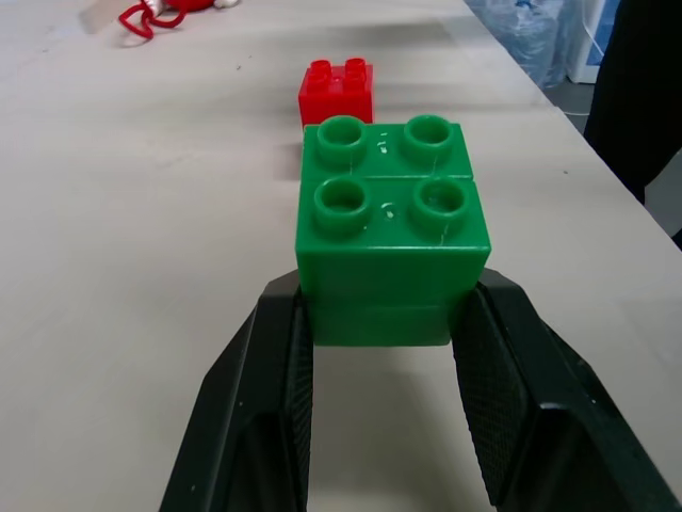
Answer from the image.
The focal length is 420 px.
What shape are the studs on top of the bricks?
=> The studs are short, round cylinders with hollow centres.
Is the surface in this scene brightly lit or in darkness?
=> Brightly lit
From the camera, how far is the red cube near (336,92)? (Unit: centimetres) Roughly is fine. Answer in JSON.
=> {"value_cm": 18}
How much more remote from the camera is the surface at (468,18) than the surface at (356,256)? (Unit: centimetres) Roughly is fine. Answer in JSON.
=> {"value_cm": 27}
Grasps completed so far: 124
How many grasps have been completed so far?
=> 124 grasps
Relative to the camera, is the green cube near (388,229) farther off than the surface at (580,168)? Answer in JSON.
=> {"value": false}
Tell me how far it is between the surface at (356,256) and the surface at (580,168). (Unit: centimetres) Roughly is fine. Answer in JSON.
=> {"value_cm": 16}
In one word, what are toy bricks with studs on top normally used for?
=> Building
